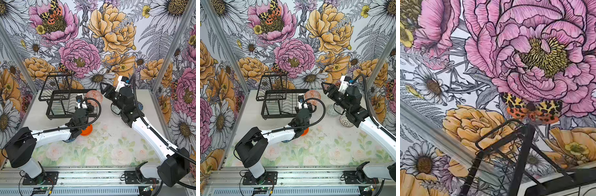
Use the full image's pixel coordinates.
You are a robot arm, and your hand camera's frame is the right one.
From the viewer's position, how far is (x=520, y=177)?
0.428 m

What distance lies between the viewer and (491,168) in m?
0.911

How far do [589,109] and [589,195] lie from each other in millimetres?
184

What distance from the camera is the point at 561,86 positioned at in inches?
21.75

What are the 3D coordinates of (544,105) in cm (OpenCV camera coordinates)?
(11.5, 2.0, 61.2)

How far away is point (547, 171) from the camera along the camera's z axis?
2.670 ft

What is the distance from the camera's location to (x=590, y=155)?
67.2 cm

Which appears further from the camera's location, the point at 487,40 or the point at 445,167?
the point at 445,167

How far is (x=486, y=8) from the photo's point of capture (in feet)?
1.630

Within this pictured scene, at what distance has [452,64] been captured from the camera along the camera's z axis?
63.2cm

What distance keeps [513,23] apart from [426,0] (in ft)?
0.610

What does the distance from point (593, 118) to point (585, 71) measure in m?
0.130

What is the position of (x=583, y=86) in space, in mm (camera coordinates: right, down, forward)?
(183, -21, 531)

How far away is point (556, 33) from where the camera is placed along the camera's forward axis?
475 millimetres

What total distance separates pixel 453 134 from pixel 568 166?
0.384 meters

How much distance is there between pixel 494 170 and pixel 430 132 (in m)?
0.263

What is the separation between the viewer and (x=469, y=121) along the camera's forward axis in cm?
77.2

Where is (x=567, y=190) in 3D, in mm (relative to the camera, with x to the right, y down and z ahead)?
(180, 223, 631)

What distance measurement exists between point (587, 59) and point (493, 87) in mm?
239
